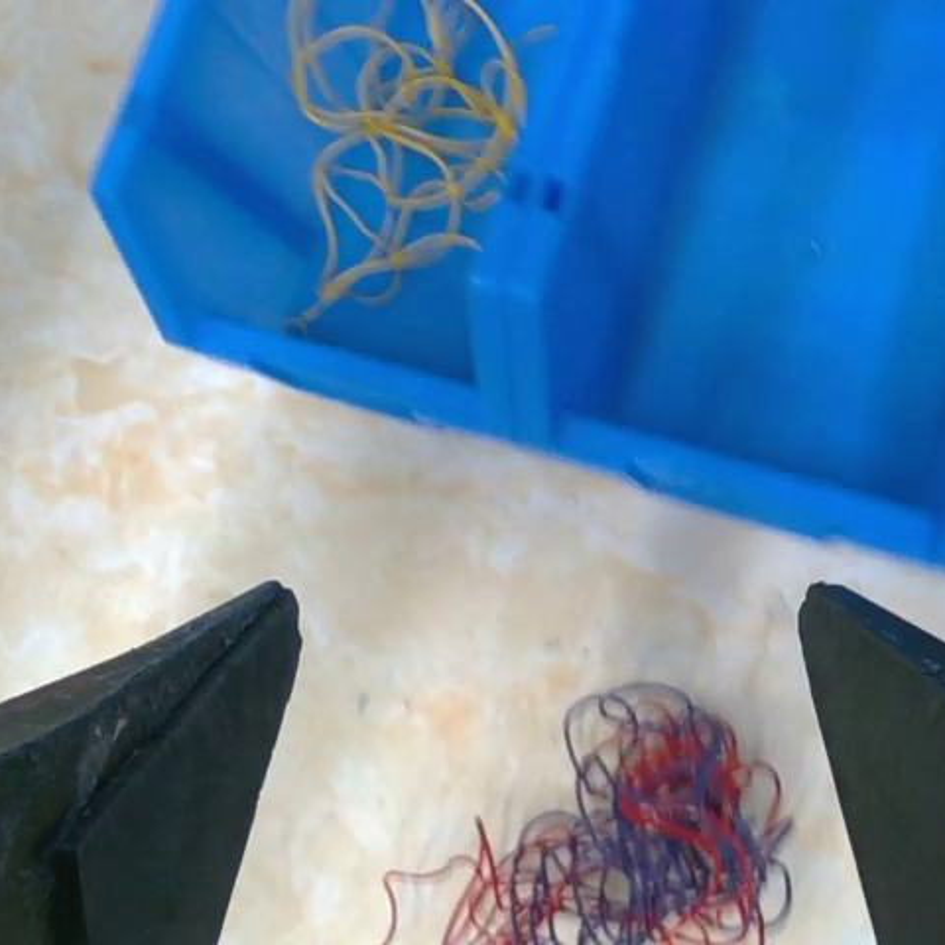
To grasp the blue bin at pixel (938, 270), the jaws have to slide right.
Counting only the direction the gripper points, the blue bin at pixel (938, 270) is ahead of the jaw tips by 192mm.
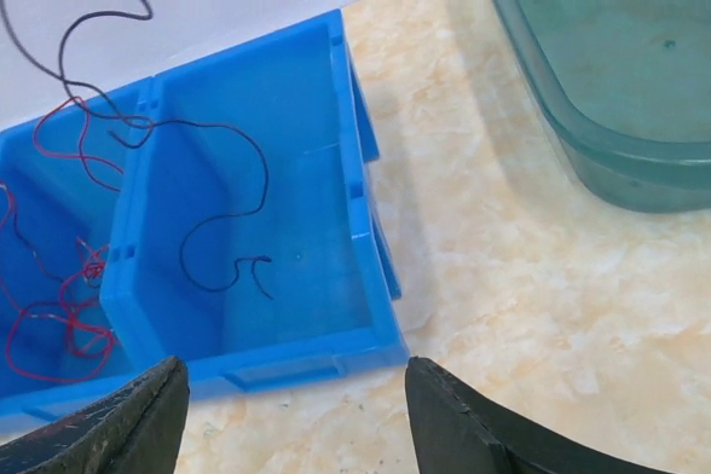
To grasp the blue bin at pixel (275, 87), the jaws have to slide left.
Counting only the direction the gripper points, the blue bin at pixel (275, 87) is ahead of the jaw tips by 304mm.
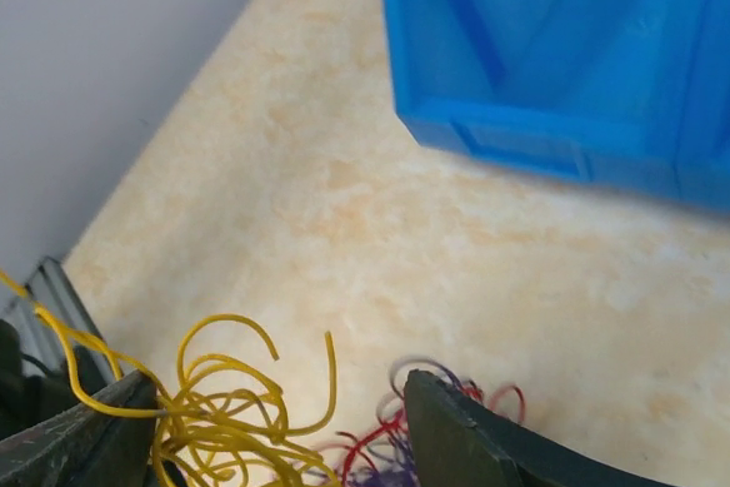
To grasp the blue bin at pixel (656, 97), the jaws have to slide right.
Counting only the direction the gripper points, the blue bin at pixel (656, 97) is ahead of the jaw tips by 109mm.
